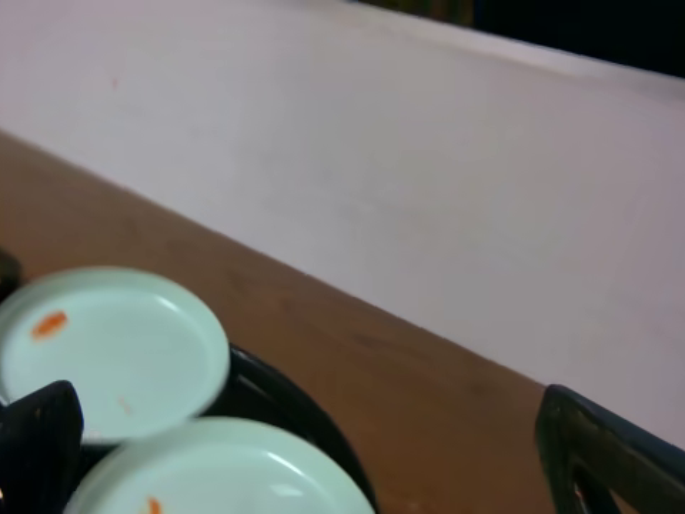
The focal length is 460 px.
- Tell me the sideways offset of the wet black tray located at (260, 397) relative to the end effector.
- About 3.9 centimetres to the left, I think.
- Check the distance from my fingertips to the plate located at (104, 329).
- Around 35.4 centimetres to the plate located at (104, 329).
- How far is it, along the gripper's heading, from the fingertips to the wet black tray located at (260, 397)?
- Around 24.5 centimetres forward.
